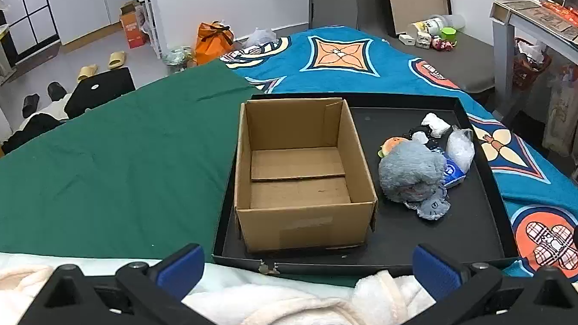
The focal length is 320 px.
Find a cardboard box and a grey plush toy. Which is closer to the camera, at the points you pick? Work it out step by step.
Cardboard box: at (304, 190), depth ≈ 45.6 cm
Grey plush toy: at (411, 171), depth ≈ 40.1 cm
Compare the depths: 40.1 < 45.6
Answer: grey plush toy
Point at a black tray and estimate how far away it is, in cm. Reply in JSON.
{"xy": [476, 231], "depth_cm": 41.6}
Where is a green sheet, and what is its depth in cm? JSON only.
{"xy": [131, 179], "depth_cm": 49.5}
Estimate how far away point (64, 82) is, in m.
1.648
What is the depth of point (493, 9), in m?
0.512
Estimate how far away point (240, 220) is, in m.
0.327
